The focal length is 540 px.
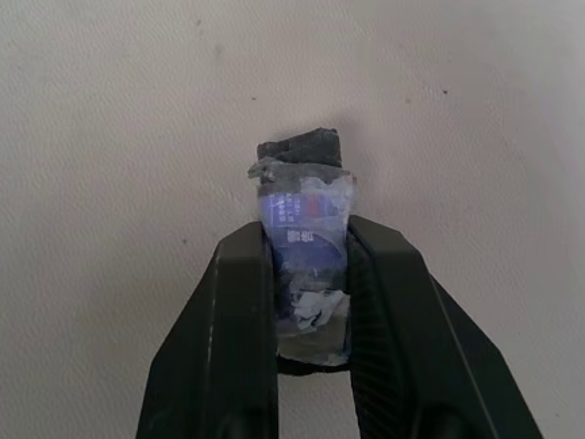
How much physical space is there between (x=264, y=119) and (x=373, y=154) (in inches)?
0.96

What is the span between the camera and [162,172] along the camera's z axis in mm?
107

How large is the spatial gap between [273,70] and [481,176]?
5.0 centimetres

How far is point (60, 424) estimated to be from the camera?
0.093 metres

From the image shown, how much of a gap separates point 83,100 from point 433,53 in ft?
0.254

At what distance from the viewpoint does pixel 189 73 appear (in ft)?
0.366

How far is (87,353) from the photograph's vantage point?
0.097m

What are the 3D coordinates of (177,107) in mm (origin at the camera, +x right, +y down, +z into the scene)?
(-24, -24, 110)

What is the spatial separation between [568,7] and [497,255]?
6.5 cm

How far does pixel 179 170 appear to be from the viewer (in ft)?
0.355

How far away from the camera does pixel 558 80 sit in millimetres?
125

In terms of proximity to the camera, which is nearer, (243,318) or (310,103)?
(243,318)

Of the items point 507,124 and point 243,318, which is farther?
point 507,124

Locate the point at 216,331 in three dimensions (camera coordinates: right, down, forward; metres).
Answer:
(-0.009, 0.014, 0.066)

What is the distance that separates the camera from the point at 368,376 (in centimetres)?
7.6

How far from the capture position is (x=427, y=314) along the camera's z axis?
2.77 inches

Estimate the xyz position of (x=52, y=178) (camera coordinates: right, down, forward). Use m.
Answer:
(-0.048, -0.008, 0.103)

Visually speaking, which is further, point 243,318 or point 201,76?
point 201,76

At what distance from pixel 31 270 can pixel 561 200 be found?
111 mm

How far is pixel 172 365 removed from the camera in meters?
0.065

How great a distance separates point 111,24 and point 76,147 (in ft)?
0.093
